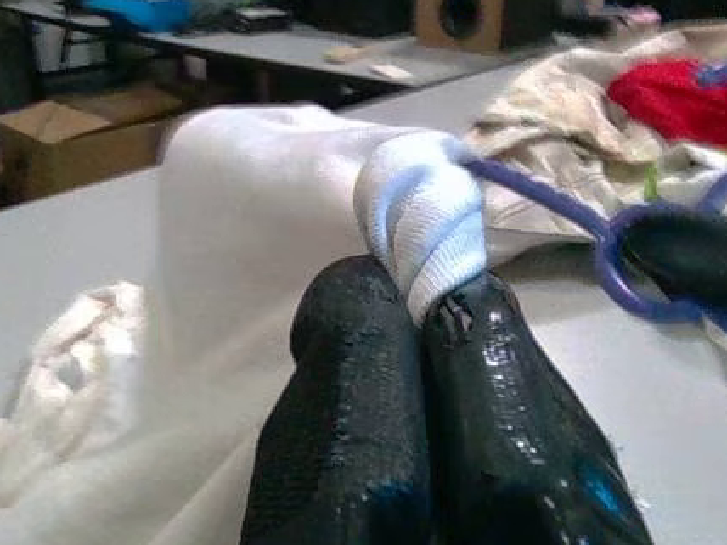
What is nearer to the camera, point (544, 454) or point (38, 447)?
point (544, 454)

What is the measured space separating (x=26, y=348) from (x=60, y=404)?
4.68 inches

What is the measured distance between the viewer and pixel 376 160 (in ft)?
0.31

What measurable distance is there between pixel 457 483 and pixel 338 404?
1.3 cm

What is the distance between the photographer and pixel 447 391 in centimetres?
6.9

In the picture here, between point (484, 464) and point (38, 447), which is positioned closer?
point (484, 464)

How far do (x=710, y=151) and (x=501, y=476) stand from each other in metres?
0.59

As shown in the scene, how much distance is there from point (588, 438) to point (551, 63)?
2.583ft

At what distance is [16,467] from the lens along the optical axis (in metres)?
0.34

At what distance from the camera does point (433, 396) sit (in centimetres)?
7.1

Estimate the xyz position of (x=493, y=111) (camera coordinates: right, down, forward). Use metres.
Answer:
(0.131, -0.164, 0.690)

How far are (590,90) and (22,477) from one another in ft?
2.22

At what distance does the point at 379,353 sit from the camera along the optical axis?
0.07m

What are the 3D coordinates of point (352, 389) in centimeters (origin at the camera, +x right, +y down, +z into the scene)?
(-0.1, 1.1, 6.4)

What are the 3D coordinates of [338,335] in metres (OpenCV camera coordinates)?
(-0.003, 0.006, 0.071)

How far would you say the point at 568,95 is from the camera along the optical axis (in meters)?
0.73

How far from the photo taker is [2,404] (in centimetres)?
42.6

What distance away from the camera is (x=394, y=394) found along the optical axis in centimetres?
6.5

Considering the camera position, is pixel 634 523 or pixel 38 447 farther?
pixel 38 447

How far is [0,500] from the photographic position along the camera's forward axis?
0.33m

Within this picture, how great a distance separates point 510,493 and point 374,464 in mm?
12
